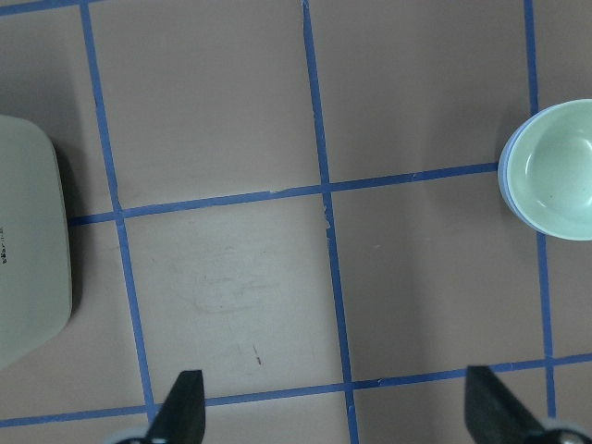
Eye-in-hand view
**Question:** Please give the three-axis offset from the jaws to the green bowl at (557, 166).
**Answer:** Travel 28 cm to the right, 8 cm up and 34 cm forward.

